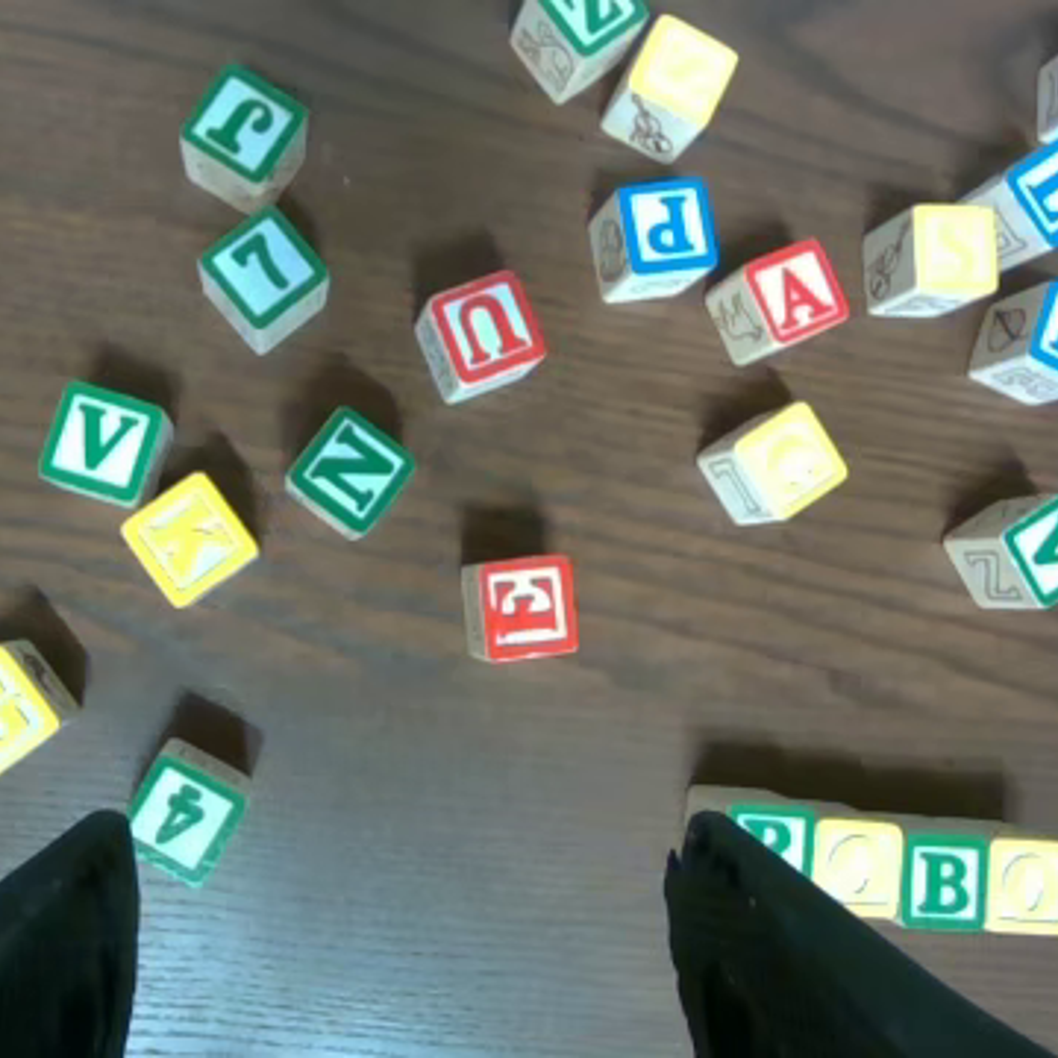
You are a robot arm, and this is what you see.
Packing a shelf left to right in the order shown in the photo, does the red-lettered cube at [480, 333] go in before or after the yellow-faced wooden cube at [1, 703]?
After.
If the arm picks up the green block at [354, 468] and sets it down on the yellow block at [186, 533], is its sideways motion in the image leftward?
Yes.
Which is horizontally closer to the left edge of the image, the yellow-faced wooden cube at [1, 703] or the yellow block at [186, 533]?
The yellow-faced wooden cube.
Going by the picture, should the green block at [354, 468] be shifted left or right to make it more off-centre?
Left.
